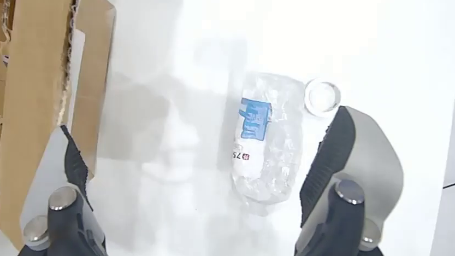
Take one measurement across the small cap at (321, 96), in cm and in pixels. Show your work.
True span ≈ 4.5 cm
Edges: (318, 116), (325, 81)
Span in the image = √((325 − 318)² + (116 − 81)²) = 36 px
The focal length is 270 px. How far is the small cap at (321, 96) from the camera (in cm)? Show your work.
Distance from the camera = focal length × true span / span in the image = 270 × 4.5 / 36 = 33.8 cm
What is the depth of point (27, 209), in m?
0.085
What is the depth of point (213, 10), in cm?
33.9
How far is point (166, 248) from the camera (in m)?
0.352
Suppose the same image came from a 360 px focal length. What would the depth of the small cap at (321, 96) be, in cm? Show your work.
Distance from the camera = focal length × true span / span in the image = 360 × 4.5 / 36 = 45.0 cm
